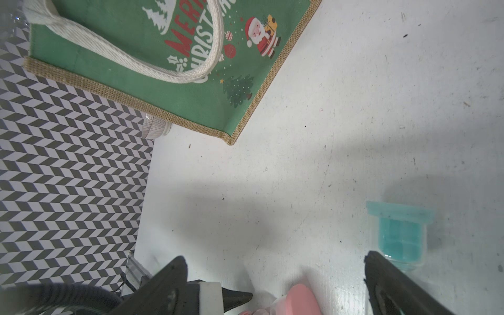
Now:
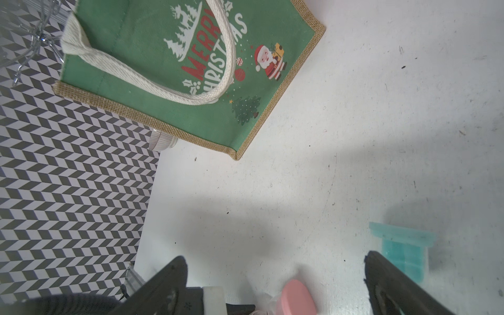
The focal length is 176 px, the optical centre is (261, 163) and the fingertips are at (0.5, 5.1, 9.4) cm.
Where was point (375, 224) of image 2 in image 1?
[372, 203]
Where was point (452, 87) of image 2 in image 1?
[458, 54]
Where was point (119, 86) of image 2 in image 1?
[98, 62]
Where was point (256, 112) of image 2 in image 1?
[249, 93]
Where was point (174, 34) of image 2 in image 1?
[153, 2]
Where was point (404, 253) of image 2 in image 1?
[401, 231]
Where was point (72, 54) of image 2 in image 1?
[38, 24]
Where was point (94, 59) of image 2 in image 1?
[64, 30]
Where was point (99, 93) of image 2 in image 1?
[76, 71]
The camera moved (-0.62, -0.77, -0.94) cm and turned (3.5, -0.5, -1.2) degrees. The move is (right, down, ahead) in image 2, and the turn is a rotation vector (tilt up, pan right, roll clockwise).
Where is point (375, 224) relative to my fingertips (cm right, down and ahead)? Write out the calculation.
Same point in image 1: (372, 203)
Lens distortion: small
With the camera's turn undone = (372, 203) rotated by (-3.5, 0.5, 1.2) degrees = (375, 217)
Parallax in y = 217 - 224 = -7 px, too small to triangulate
Depth by eye ≈ 15.8 cm
Right of the camera ≈ 10.2 cm
Down from the camera ≈ 5.1 cm
From the fingertips = (right, down, depth) - fingertips = (10.2, 5.1, 15.8) - (0.5, 5.1, 9.4) = (9.7, 0.0, 6.4) cm
Is that point where the fingertips would close? no
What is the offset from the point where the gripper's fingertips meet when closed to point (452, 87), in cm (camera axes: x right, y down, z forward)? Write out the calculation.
Same point in image 1: (458, 54)
Lens distortion: small, but non-square pixels can throw off triangulation
Depth by eye ≈ 16.1 cm
Right of the camera ≈ 17.5 cm
Down from the camera ≈ -6.6 cm
From the fingertips = (right, down, depth) - fingertips = (17.5, -6.6, 16.1) - (0.5, 5.1, 9.4) = (17.0, -11.7, 6.7) cm
Is that point where the fingertips would close? no
